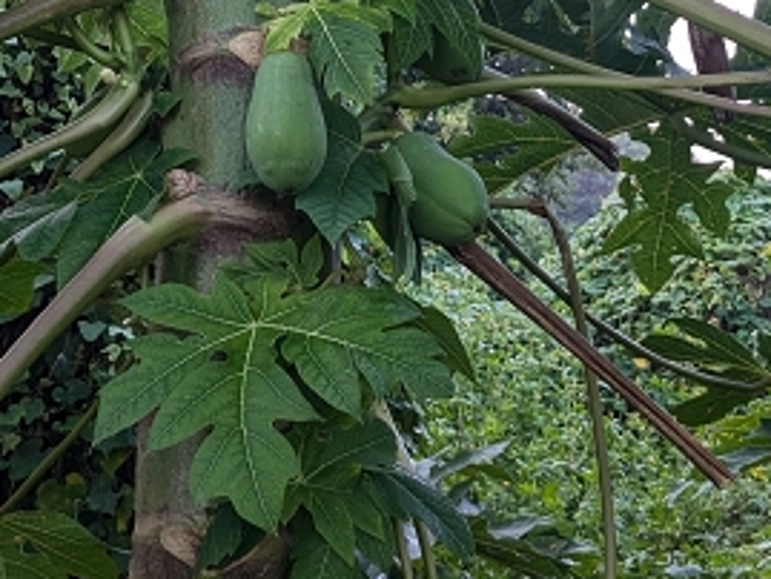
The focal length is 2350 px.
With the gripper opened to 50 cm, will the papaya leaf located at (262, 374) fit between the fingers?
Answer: yes
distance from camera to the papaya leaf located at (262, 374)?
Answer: approximately 188.7 cm
